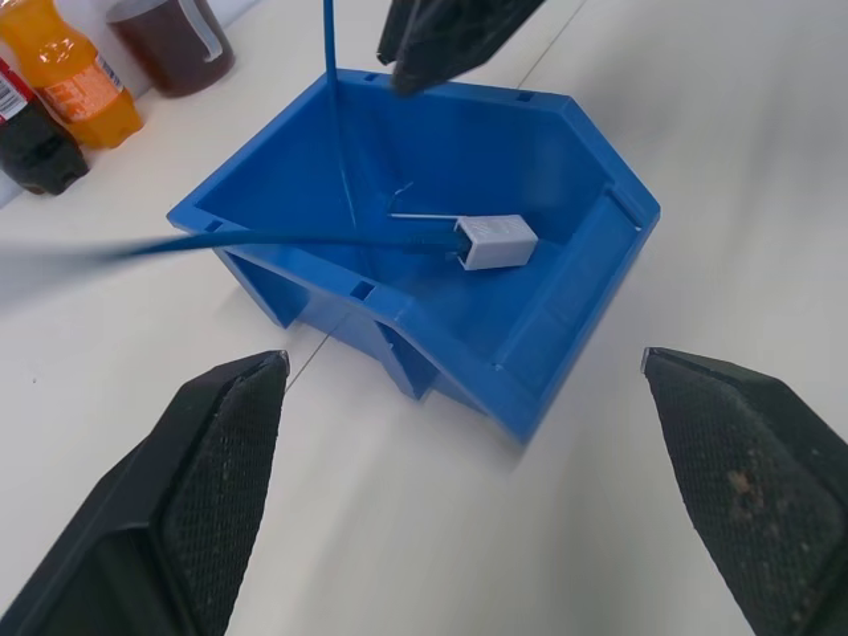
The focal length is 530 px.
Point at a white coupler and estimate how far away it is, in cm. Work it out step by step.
Location: (497, 240)
Endpoints: (471, 243), (537, 241)
Size in pixels = √((537 - 471)² + (243 - 241)²) = 66 px
True size ≈ 3.2 cm
Distance = focal length · true size / size in pixels = 530 · 3.2 / 66 = 25.7 cm
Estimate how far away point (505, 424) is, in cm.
18.4
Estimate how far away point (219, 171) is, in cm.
23.7
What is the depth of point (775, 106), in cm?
28.6
